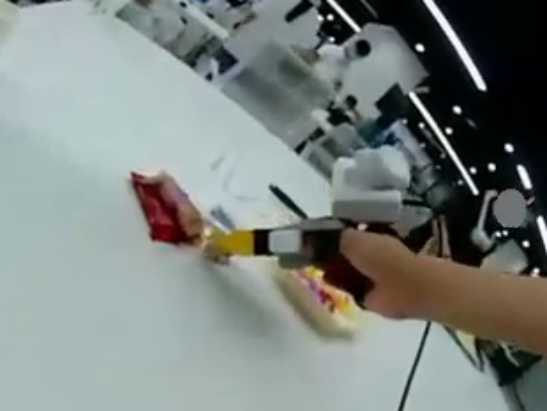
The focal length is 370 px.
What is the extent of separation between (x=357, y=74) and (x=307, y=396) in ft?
15.05

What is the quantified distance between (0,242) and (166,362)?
16.3cm

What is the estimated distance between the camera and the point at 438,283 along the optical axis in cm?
30.3

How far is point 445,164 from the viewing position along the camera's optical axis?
5.23m

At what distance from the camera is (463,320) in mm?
292

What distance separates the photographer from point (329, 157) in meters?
3.30

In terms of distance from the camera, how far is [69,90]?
1.484ft

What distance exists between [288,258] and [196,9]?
3.15 metres

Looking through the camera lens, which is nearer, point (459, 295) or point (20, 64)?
point (459, 295)

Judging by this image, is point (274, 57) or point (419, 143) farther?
point (419, 143)

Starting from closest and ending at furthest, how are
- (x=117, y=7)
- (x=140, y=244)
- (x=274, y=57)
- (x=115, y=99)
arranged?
(x=140, y=244) → (x=115, y=99) → (x=117, y=7) → (x=274, y=57)

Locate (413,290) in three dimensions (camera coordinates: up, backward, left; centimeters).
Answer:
(-7.2, -31.1, -12.5)

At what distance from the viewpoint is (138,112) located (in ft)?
1.85

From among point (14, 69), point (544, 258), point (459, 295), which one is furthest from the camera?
point (544, 258)

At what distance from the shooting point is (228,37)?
232.6cm

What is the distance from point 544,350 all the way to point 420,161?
5373 mm

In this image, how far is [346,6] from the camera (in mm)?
5343

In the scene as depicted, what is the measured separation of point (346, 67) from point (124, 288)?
176.51 inches

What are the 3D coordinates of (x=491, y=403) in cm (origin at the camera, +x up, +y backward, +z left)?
(-70.6, -110.4, -84.5)

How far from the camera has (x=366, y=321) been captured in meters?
0.65

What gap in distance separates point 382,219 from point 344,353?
25.4cm

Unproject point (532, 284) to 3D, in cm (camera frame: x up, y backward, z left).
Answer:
(-6.1, -28.3, -24.0)
